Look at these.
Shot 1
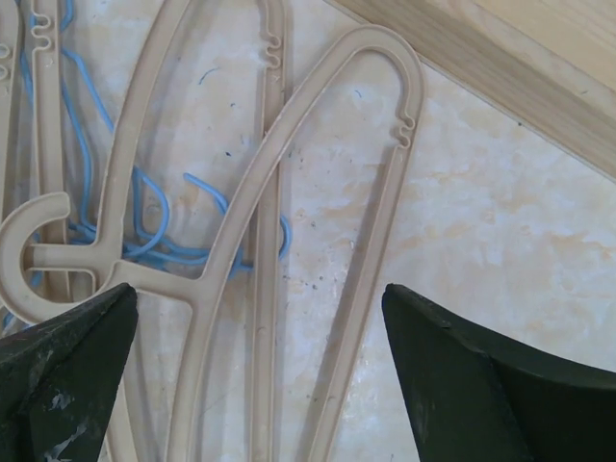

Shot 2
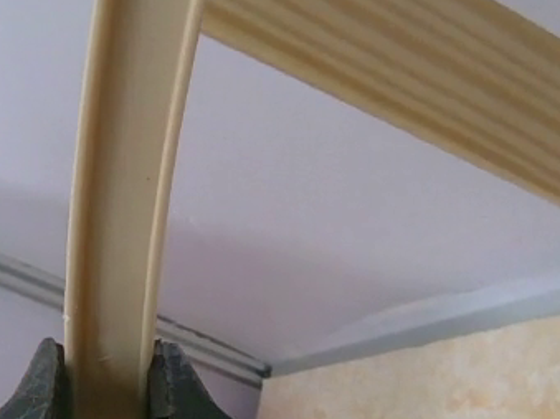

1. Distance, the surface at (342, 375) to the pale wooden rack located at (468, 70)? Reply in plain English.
The distance of the surface at (342, 375) from the pale wooden rack located at (468, 70) is about 613 mm.
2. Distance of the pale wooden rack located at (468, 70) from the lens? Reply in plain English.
Relative to the camera, the pale wooden rack located at (468, 70) sits at a depth of 243 mm.
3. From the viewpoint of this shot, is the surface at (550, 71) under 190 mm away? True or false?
False
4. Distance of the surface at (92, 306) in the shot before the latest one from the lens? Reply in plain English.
The surface at (92, 306) in the shot before the latest one sits 110 mm from the camera.
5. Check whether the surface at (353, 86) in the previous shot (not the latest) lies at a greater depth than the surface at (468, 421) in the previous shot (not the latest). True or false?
True
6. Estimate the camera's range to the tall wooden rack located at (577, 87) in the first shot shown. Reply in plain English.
The distance between the lens and the tall wooden rack located at (577, 87) in the first shot shown is 272 mm.
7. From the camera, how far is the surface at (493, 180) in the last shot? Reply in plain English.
The estimated depth of the surface at (493, 180) in the last shot from the camera is 549 mm.
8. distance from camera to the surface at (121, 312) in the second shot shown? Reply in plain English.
Measured from the camera, the surface at (121, 312) in the second shot shown is 115 mm away.
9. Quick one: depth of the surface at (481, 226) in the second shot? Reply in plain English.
From the lens, the surface at (481, 226) in the second shot is about 615 mm away.
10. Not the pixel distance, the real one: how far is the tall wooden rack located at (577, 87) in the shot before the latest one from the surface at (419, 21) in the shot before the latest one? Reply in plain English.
The actual distance between the tall wooden rack located at (577, 87) in the shot before the latest one and the surface at (419, 21) in the shot before the latest one is close to 106 mm.
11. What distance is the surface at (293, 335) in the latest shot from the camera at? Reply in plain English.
Looking through the camera, the surface at (293, 335) in the latest shot is about 899 mm away.
